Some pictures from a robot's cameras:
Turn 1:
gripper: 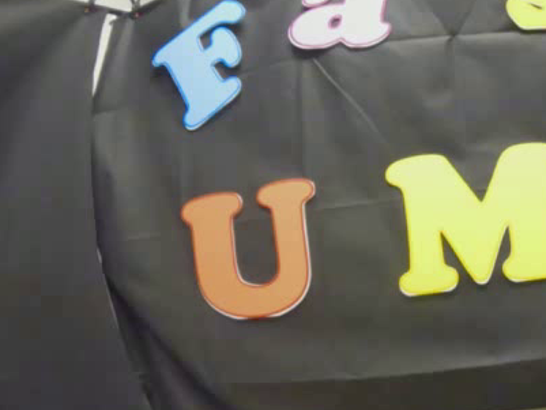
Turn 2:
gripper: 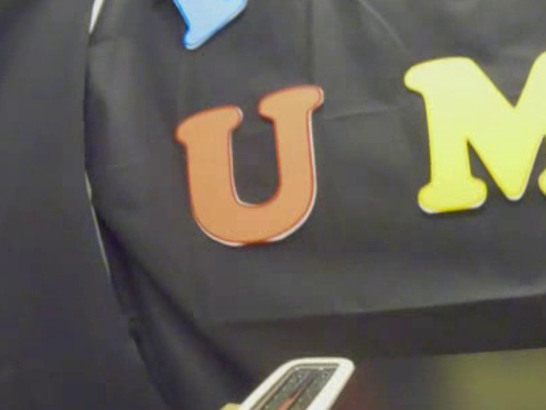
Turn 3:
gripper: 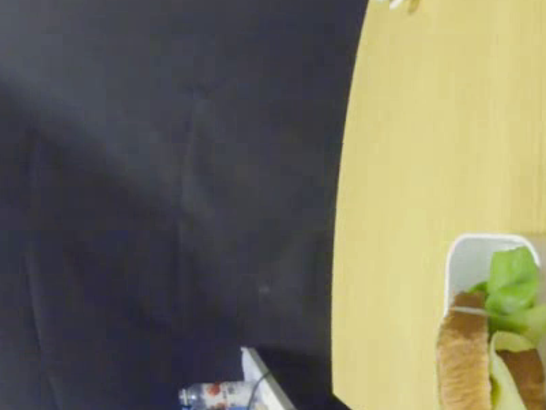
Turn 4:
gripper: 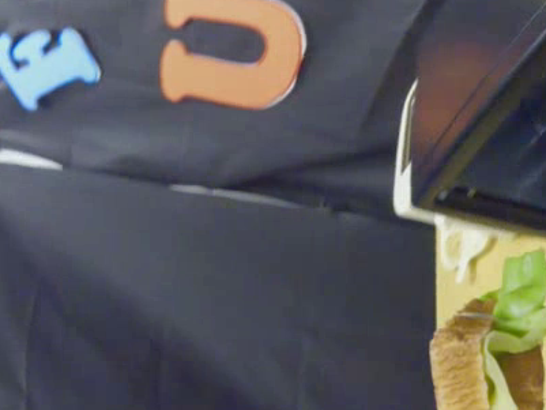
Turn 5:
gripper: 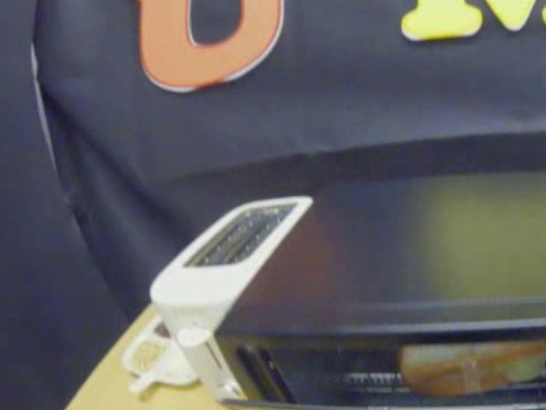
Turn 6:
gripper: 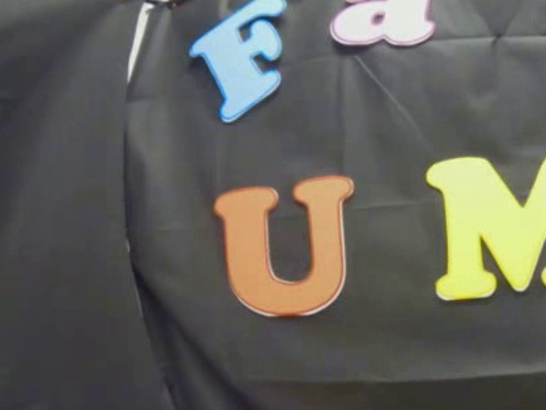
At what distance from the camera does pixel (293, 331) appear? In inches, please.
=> 36.2
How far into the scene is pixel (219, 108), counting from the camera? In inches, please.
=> 44.9
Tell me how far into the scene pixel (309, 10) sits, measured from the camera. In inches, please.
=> 42.4
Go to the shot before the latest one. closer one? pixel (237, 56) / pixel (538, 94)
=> pixel (538, 94)
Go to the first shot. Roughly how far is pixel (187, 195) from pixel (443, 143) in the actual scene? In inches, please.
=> 23.2
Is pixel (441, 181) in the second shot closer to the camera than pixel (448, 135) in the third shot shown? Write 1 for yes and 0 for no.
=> 0
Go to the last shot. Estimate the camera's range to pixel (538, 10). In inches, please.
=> 31.5
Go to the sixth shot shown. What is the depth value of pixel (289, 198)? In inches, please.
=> 38.9
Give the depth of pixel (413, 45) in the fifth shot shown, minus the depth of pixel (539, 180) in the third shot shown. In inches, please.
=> 15.9
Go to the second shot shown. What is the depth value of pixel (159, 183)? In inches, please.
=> 37.0
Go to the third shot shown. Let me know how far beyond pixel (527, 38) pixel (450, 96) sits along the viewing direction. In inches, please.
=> 2.9
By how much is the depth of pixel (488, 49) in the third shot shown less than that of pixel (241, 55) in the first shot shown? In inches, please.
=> 29.0
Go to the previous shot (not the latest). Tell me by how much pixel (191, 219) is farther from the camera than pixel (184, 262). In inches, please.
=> 16.7
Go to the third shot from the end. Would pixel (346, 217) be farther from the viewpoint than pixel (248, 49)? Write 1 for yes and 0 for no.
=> 1
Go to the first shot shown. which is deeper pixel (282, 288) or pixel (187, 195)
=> pixel (187, 195)
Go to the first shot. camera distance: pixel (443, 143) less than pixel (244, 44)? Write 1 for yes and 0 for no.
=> 1
